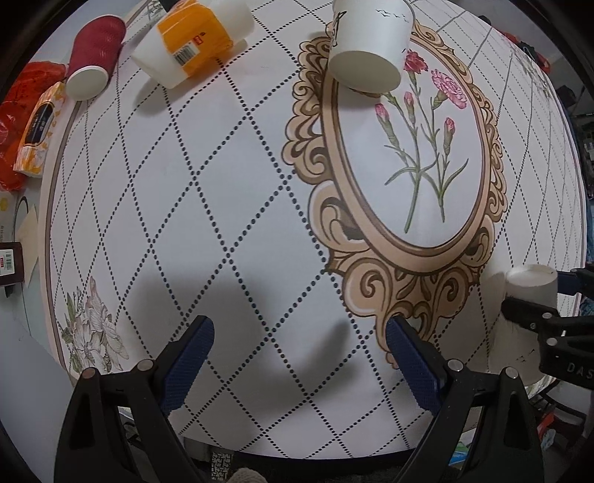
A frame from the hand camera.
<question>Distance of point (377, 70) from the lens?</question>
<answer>About 15.7 centimetres</answer>
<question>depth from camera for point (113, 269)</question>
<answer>About 21.2 centimetres</answer>
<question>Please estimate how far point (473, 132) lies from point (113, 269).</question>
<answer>About 50.2 centimetres</answer>
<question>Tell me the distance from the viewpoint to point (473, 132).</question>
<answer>About 20.5 centimetres</answer>
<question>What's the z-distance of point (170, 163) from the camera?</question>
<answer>About 20.7 centimetres</answer>
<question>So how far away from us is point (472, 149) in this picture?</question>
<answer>About 20.7 centimetres</answer>
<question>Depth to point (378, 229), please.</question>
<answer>About 21.3 centimetres</answer>
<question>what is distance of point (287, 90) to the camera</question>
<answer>About 20.4 centimetres</answer>
